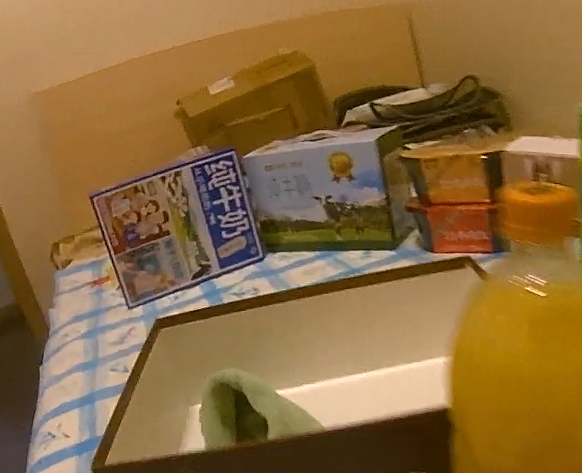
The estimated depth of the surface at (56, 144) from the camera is 1.61 metres.
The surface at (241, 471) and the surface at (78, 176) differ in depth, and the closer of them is the surface at (241, 471).
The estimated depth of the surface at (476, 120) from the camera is 1.51 metres.
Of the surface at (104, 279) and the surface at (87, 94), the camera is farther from the surface at (87, 94).
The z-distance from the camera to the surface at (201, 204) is 0.99 metres.
